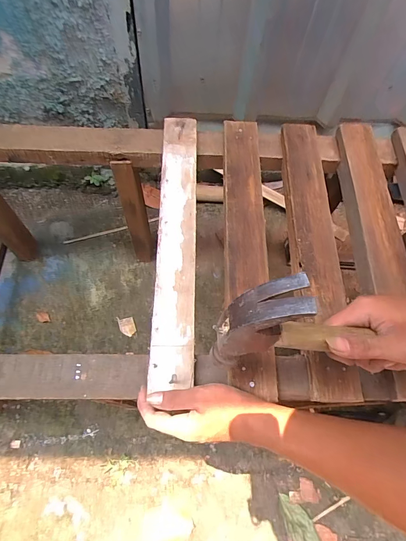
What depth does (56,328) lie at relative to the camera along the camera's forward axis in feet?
2.82

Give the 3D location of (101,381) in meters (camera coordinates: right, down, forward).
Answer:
(-0.127, 0.139, 0.415)

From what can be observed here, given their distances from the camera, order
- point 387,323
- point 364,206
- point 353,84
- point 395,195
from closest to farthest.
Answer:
point 387,323
point 364,206
point 353,84
point 395,195

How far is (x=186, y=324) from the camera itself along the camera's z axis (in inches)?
16.78

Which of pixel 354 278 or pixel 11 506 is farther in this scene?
pixel 354 278

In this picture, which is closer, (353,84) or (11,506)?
(11,506)

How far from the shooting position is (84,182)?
40.16 inches

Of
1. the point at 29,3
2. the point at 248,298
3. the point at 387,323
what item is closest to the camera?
the point at 248,298

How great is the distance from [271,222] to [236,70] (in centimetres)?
42.1

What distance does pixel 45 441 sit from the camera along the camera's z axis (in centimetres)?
75.4

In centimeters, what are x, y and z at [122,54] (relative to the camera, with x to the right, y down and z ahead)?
(-18.9, -50.7, 77.7)

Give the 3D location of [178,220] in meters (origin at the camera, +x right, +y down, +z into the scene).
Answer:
(-0.037, -0.074, 0.495)

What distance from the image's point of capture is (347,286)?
3.104ft

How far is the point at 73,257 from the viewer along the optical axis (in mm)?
946

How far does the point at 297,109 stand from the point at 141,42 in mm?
461

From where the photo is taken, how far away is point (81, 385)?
0.41 meters

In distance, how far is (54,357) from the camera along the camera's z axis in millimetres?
425

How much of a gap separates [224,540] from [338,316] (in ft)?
2.08

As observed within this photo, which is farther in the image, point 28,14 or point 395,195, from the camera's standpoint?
point 395,195

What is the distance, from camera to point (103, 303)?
2.911ft

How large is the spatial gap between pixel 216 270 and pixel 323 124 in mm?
555

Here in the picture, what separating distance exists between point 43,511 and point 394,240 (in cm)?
85.9

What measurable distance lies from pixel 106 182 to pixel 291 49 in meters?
0.61
